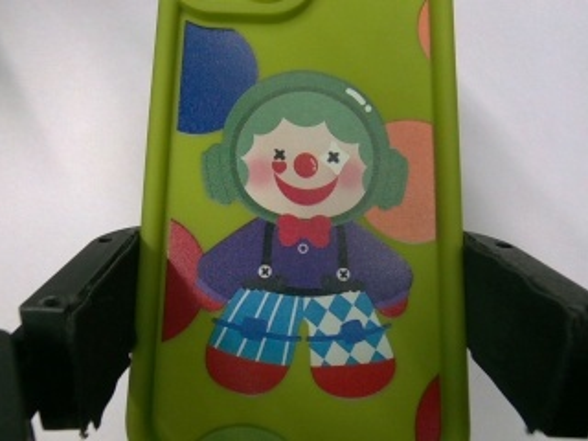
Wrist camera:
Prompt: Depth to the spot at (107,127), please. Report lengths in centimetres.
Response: 17.9 centimetres.

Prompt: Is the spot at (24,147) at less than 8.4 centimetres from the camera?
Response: No.

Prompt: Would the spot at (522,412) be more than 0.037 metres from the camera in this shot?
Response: Yes.

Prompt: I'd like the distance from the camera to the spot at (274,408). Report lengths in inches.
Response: 3.2 inches.

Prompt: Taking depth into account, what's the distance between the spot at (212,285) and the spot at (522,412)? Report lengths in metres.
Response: 0.061 metres.

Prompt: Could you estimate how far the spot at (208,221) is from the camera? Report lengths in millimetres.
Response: 84 millimetres.

